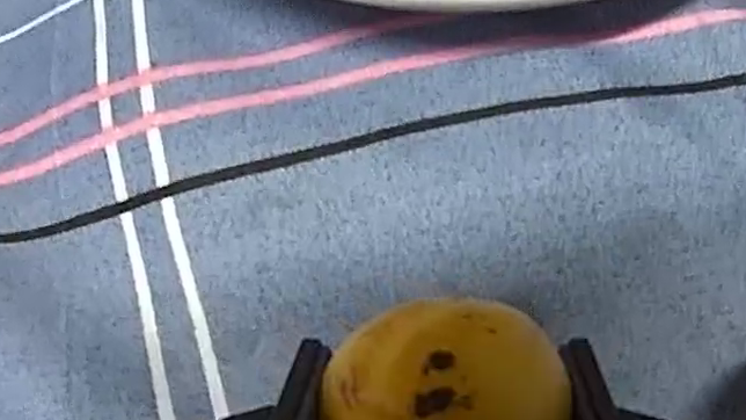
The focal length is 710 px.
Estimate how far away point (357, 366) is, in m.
0.100
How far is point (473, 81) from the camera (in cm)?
18.7
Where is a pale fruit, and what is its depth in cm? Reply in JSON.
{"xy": [444, 404], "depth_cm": 9.1}
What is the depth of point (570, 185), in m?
0.176
